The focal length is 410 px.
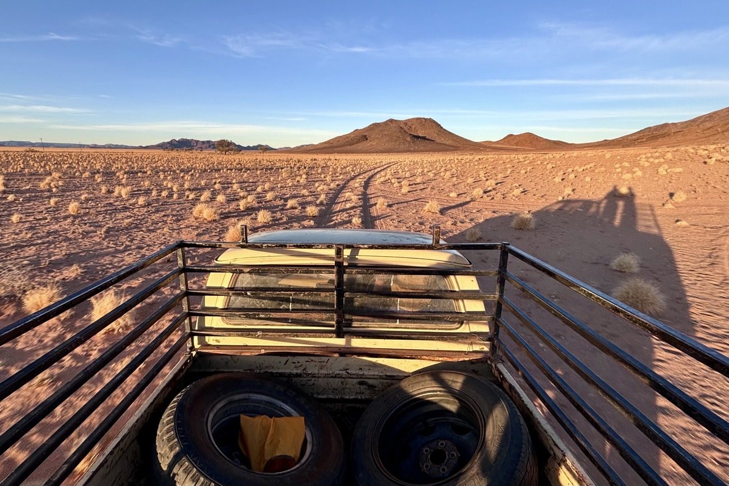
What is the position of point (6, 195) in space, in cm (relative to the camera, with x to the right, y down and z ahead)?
(-1621, -216, 1836)

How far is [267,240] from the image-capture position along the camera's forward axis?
3904mm

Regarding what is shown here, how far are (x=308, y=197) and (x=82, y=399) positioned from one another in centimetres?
1693

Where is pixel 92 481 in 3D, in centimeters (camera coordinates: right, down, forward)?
(-128, 112, 191)

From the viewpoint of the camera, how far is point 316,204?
60.1 feet

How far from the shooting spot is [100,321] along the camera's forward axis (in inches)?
88.8

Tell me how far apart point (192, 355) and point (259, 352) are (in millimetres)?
517

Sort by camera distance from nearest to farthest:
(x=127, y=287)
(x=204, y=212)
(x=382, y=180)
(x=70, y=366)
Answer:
1. (x=70, y=366)
2. (x=127, y=287)
3. (x=204, y=212)
4. (x=382, y=180)

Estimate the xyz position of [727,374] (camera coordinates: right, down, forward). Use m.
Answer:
(1.19, 0.43, 1.32)

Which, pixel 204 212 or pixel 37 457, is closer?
pixel 37 457

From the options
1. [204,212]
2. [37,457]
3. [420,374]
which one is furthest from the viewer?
[204,212]

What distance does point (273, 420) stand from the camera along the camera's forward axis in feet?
8.55

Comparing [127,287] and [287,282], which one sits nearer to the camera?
[287,282]

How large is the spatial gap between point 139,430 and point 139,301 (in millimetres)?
803

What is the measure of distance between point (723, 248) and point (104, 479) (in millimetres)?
14845

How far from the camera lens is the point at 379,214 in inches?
624

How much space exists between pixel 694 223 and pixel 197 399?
1748cm

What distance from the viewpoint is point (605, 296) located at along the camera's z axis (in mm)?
2045

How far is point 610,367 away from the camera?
18.0ft

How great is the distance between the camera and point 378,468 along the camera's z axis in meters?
2.48

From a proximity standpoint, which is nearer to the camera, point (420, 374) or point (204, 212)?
point (420, 374)

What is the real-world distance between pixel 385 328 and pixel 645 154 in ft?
152

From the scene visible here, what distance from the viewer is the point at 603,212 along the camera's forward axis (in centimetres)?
1658
